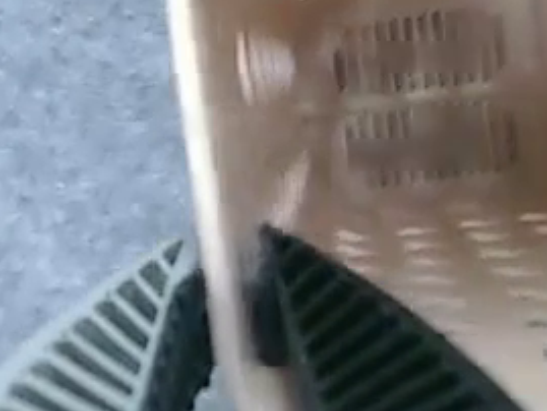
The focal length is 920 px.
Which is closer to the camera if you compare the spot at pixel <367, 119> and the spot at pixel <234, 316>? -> The spot at pixel <234, 316>
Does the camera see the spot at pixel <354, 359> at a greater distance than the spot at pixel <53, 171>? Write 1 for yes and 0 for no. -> 0
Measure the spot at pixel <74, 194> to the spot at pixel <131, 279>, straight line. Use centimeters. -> 13.7 centimetres
